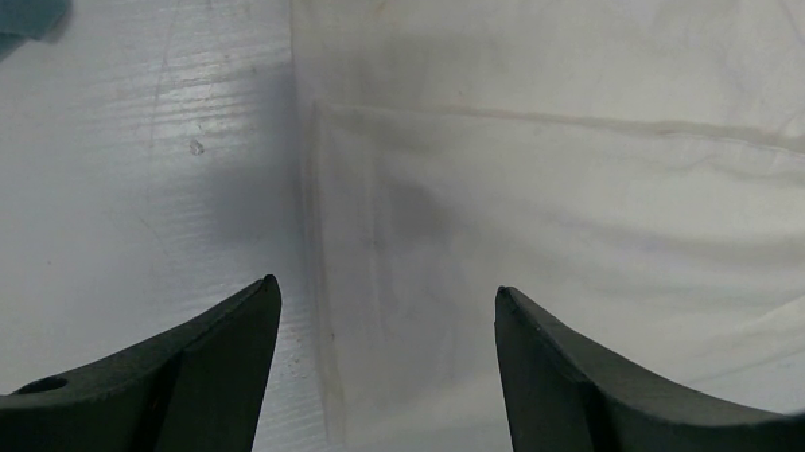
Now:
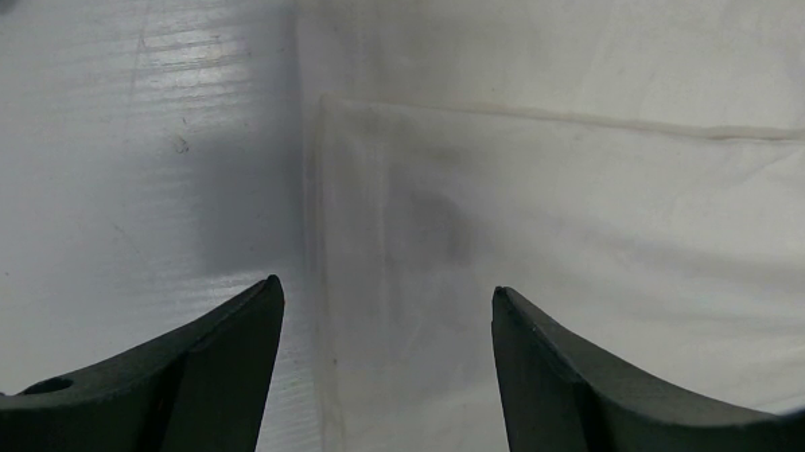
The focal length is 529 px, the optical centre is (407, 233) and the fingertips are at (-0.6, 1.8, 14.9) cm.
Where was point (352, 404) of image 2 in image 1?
[350, 375]
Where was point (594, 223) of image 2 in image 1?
[556, 207]
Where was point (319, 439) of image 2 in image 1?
[322, 412]
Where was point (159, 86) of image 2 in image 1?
[179, 99]
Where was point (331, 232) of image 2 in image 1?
[327, 219]
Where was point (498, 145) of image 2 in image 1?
[467, 141]
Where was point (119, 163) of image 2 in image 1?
[144, 164]
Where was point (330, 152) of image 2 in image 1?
[323, 149]
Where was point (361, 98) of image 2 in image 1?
[348, 103]
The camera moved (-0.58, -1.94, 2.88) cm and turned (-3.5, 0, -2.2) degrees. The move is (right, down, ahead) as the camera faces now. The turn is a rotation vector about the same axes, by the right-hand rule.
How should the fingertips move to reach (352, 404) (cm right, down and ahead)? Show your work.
Match in image 1: (350, 375)
Lens distortion: small
Corrected for the turn = (350, 375) rotated by (3.5, 0, 2.2) degrees = (346, 339)
Shift in y = 339 − 404 = -65 px
Pixels from centre = 339 − 233 = 106 px
Depth = (focal length × move down − pixels from centre × move ahead) ÷ shift = (529 × (-1.94) − 106 × 2.88) ÷ (-65) = (-1026.26 − 305.28) ÷ (-65) = -1331.54 ÷ (-65) = 20.5 cm
Right of the camera = (x − centre x) × depth ÷ focal length = (352 − 407) × 20.5 ÷ 529 = -2.1 cm
Down from the camera = (y − centre y) × depth ÷ focal length = (404 − 233) × 20.5 ÷ 529 = 6.6 cm
From the fingertips = (right, down, depth) − fingertips = (-2.1, 6.6, 20.5) − (-0.6, 1.8, 14.9) = (-1.5, 4.8, 5.6) cm
Between the fingers? no
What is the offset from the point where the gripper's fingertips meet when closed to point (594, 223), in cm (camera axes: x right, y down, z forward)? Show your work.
Match in image 1: (556, 207)
Lens distortion: small
Corrected for the turn = (556, 207) rotated by (3.5, 0, 2.2) degrees = (558, 180)
Shift in y = 180 − 223 = -43 px
Pixels from centre = 180 − 233 = -53 px
Depth = (focal length × move down − pixels from centre × move ahead) ÷ shift = (529 × (-1.94) − (-53) × 2.88) ÷ (-43) = (-1026.26 − (-152.64)) ÷ (-43) = -873.62 ÷ (-43) = 20.3 cm
Right of the camera = (x − centre x) × depth ÷ focal length = (594 − 407) × 20.3 ÷ 529 = 7.2 cm
Down from the camera = (y − centre y) × depth ÷ focal length = (223 − 233) × 20.3 ÷ 529 = -0.4 cm
From the fingertips = (right, down, depth) − fingertips = (7.2, -0.4, 20.3) − (-0.6, 1.8, 14.9) = (7.8, -2.2, 5.4) cm
Between the fingers? no
